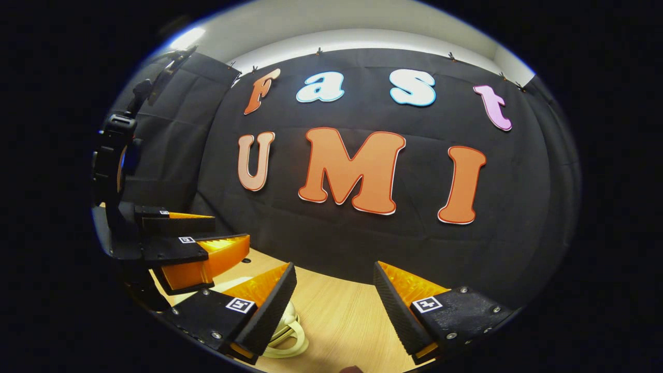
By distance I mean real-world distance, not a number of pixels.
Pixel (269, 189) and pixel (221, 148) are 50.3 centimetres apart.
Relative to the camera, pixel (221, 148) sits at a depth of 81.0 centimetres.
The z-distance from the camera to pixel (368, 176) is 54.9 centimetres.
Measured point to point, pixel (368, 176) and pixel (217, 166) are 87.6 centimetres apart.
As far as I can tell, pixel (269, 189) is 68.8 centimetres from the camera.
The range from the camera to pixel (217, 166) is 82.2 centimetres.
